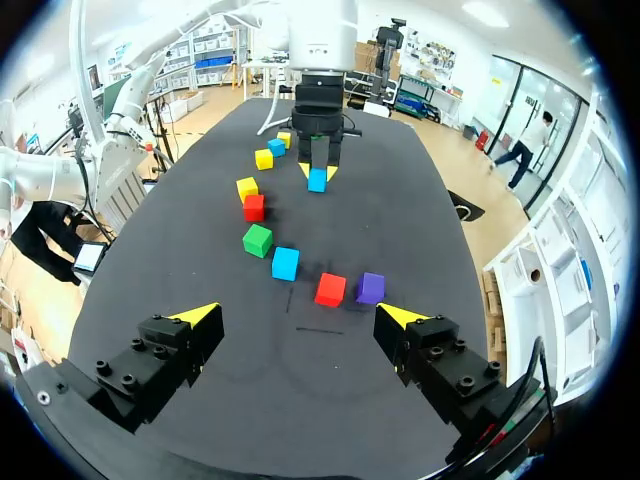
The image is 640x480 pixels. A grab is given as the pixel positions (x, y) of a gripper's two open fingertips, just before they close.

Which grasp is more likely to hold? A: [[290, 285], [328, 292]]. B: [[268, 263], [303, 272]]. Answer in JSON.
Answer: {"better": "B", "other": "slips"}

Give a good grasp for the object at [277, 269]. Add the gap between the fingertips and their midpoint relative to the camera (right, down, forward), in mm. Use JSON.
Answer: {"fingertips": [[267, 264], [305, 271]], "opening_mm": 52, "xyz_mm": [-28, 46, 274]}

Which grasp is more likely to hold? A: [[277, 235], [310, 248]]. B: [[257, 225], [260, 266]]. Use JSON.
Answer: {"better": "B", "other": "misses"}

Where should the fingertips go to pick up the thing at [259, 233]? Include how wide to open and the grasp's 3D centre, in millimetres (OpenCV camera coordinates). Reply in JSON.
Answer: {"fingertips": [[241, 245], [277, 244]], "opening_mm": 51, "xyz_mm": [-68, 16, 293]}

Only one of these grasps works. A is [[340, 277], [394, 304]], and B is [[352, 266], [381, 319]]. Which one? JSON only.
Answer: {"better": "B", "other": "blocked"}

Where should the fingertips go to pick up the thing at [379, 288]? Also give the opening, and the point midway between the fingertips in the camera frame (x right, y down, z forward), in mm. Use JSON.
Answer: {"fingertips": [[349, 289], [385, 292]], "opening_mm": 51, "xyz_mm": [79, 75, 261]}

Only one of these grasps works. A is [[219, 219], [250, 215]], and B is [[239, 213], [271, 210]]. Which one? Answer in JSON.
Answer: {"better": "B", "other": "finger_hits_object"}

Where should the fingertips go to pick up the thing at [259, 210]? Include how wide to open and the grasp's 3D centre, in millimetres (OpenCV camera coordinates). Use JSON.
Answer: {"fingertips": [[239, 212], [271, 211]], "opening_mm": 52, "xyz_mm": [-83, -34, 331]}

